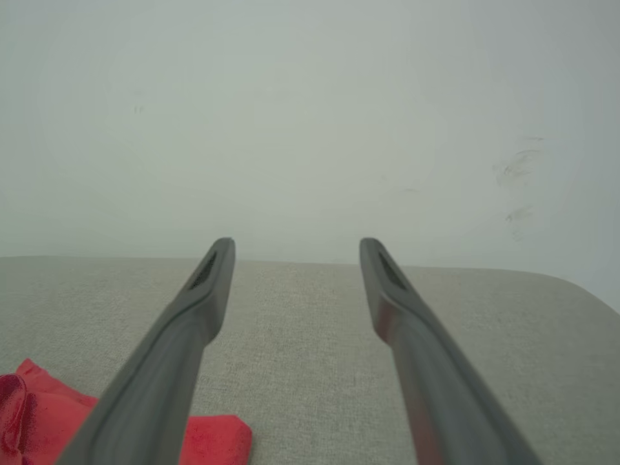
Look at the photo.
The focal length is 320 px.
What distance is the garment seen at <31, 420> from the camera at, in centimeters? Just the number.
20.9
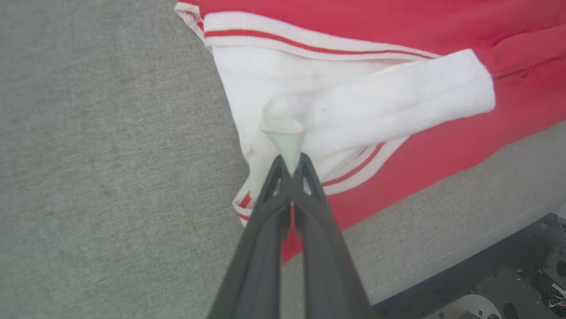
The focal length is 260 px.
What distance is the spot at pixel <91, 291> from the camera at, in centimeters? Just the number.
15.3
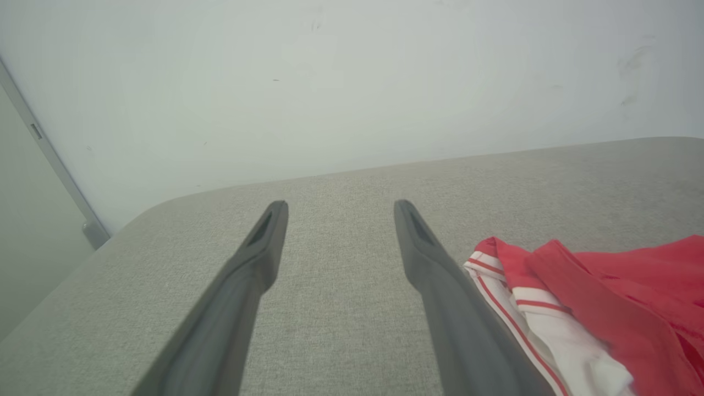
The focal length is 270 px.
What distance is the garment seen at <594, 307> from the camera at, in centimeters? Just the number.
16.2
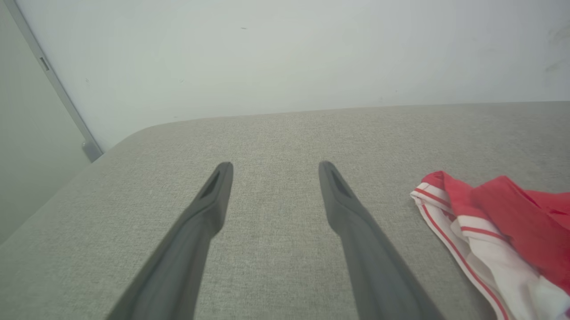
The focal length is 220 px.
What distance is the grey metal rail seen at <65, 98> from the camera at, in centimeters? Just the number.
67.6
